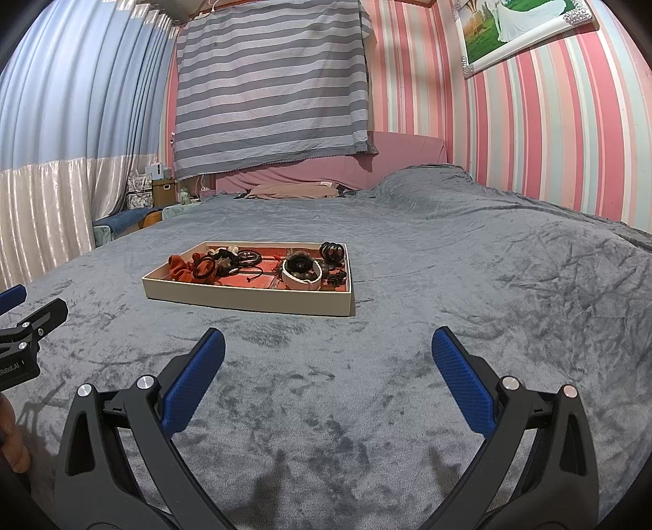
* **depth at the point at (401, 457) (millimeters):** 136
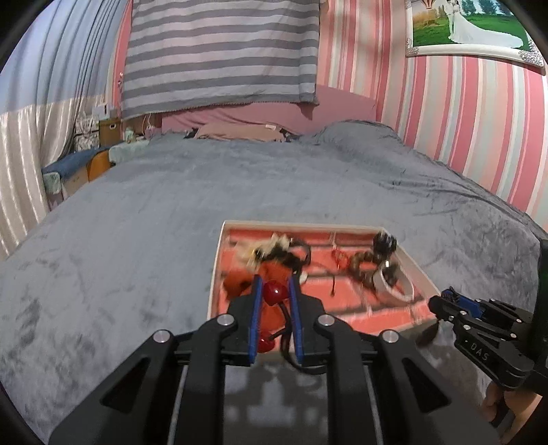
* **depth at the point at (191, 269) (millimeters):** 297
